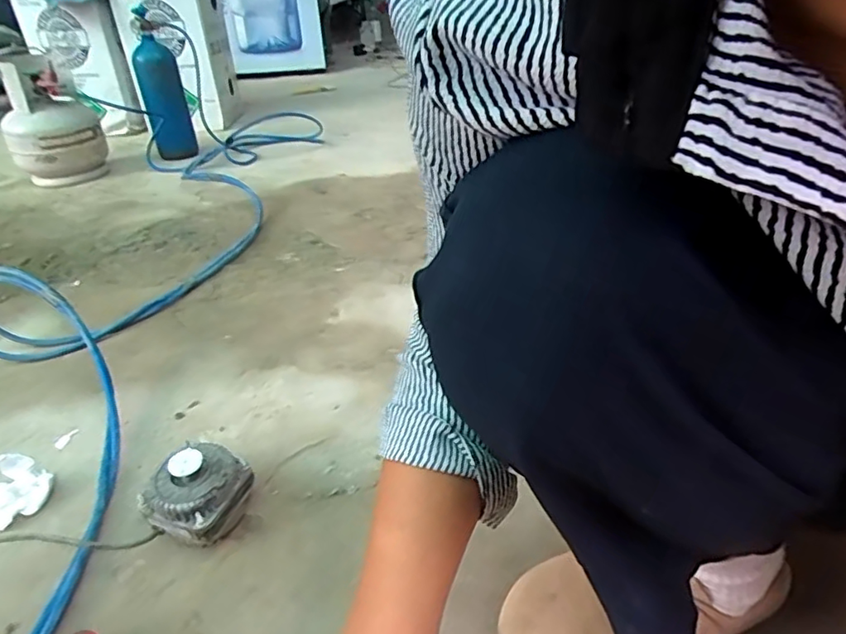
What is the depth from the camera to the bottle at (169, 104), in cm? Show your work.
Opposite edges: (145, 34), (181, 160)
Real span across the view ~ 34.6 cm
Span in the image = sqrt((181 - 145)**2 + (160 - 34)**2) = 131 px
Focal length ~ 570 px
Depth = focal length * real span / span in the image = 570 * 34.6 / 131 = 150.5 cm
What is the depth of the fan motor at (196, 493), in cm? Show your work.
Opposite edges: (228, 448), (170, 535)
Real span across the view ~ 10.1 cm
Span in the image = sqrt((228 - 170)**2 + (535 - 448)**2) = 105 px
Depth = focal length * real span / span in the image = 570 * 10.1 / 105 = 54.8 cm
